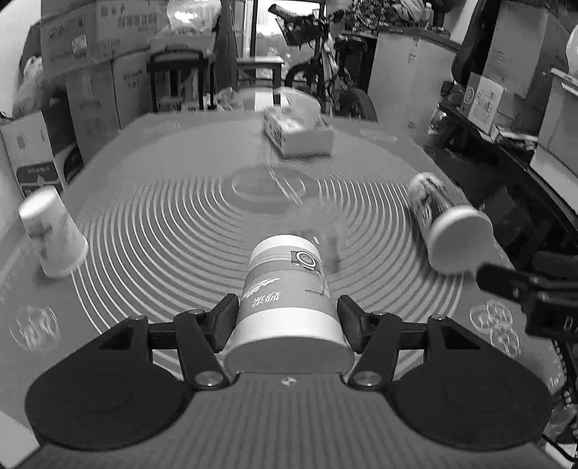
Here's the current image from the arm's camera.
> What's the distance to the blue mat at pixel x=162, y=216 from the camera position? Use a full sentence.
The photo places the blue mat at pixel x=162, y=216 at a depth of 30.5 centimetres.
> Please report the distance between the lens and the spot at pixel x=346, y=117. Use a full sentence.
The distance between the lens and the spot at pixel x=346, y=117 is 88.5 centimetres.
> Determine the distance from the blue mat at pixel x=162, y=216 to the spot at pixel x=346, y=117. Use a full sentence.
The estimated distance from the spot at pixel x=346, y=117 to the blue mat at pixel x=162, y=216 is 79.1 centimetres.
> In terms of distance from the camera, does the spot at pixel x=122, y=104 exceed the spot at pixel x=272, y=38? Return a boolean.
False
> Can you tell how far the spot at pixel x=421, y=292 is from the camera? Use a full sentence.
From where the picture was taken, the spot at pixel x=421, y=292 is about 25.6 centimetres away.
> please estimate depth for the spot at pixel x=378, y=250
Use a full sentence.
The spot at pixel x=378, y=250 appears at a camera distance of 29.6 centimetres.
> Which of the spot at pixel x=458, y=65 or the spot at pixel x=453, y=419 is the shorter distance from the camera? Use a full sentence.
Between the spot at pixel x=458, y=65 and the spot at pixel x=453, y=419, the one closer to the camera is the spot at pixel x=453, y=419.
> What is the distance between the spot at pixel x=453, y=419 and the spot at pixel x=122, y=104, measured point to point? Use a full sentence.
The real-world distance between the spot at pixel x=453, y=419 and the spot at pixel x=122, y=104 is approximately 98.4 centimetres.
